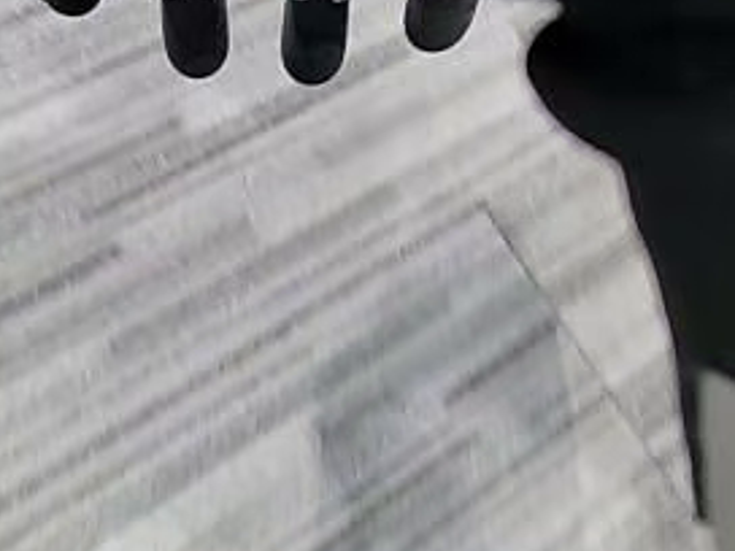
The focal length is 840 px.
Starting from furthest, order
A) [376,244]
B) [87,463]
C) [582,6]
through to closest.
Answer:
1. [376,244]
2. [87,463]
3. [582,6]

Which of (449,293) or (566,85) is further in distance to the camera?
(449,293)

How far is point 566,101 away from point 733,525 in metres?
0.065

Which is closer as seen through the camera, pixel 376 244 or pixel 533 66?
pixel 533 66

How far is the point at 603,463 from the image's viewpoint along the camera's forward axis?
2.132ft

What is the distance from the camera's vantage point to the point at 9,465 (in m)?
0.516

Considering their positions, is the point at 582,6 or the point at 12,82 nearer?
the point at 582,6

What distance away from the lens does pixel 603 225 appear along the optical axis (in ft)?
2.241

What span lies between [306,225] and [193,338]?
0.372 ft

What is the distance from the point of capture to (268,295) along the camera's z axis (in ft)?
1.911

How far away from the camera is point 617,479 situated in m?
0.651

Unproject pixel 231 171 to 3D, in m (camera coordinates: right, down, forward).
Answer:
(-0.097, -0.074, 0.585)

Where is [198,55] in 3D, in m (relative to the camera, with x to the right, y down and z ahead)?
(-0.040, -0.053, 0.194)

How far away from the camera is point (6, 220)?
0.534 meters

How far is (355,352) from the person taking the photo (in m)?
0.599

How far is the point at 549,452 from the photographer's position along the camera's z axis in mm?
637

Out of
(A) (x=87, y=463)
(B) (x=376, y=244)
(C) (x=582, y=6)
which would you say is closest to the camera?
(C) (x=582, y=6)

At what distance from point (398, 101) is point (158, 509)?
0.335 m

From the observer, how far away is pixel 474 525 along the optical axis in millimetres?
610

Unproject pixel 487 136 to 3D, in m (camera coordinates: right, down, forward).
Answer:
(0.092, -0.109, 0.660)

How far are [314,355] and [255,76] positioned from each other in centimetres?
20.5

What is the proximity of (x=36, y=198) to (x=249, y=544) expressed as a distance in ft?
0.867

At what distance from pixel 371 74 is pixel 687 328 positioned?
1.881ft
